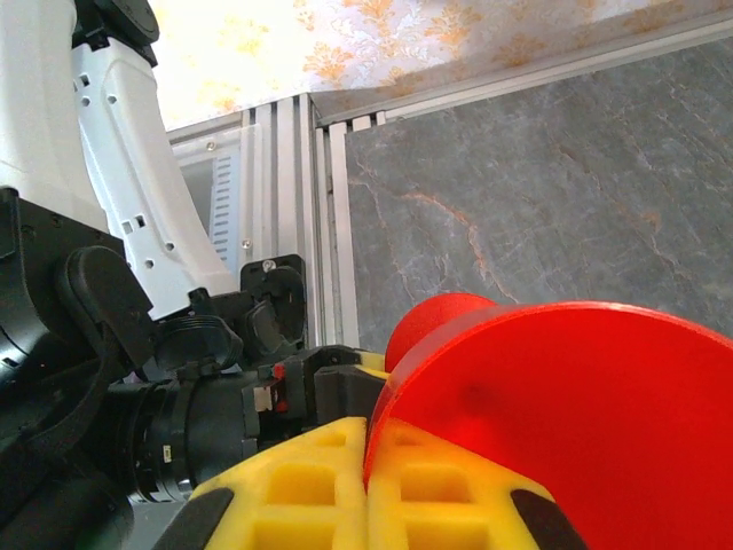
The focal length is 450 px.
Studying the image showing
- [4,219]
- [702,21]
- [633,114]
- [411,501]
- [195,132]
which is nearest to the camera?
[411,501]

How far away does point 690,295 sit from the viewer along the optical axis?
0.355m

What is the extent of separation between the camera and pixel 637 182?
0.397 meters

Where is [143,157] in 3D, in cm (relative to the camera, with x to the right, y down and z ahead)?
(-15.0, -7.5, 29.3)

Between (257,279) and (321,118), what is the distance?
0.238m

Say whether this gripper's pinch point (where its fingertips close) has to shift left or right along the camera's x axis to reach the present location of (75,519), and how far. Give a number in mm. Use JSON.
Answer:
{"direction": "left", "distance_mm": 102}

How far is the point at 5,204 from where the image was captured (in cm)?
16.4

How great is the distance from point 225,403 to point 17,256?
94 millimetres

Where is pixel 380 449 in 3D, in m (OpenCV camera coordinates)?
(0.002, 0.030, 0.076)

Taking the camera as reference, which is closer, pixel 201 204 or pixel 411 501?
pixel 411 501

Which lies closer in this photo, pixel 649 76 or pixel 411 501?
pixel 411 501

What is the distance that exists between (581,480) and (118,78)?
33.1 centimetres

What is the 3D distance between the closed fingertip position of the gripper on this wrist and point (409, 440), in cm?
1.6

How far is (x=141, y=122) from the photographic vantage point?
299 millimetres

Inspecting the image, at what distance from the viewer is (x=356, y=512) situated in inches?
2.31

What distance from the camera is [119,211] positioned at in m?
0.295

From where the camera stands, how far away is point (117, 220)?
0.972 ft

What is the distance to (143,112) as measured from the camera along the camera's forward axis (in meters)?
0.304

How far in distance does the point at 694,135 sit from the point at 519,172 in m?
0.153

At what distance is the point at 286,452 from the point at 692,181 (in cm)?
43.9

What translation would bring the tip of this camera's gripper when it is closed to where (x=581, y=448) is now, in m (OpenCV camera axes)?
(0.053, 0.010, 0.020)

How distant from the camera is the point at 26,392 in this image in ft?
0.541

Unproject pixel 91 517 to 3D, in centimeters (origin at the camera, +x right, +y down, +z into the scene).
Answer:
(-9.9, 8.7, 15.7)

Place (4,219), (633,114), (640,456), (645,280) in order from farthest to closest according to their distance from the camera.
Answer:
(633,114)
(645,280)
(4,219)
(640,456)

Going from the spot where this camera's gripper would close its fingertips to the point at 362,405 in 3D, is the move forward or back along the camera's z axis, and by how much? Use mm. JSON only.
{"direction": "forward", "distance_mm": 73}

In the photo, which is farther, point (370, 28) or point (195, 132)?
point (195, 132)

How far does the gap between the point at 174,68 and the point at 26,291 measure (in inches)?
16.68
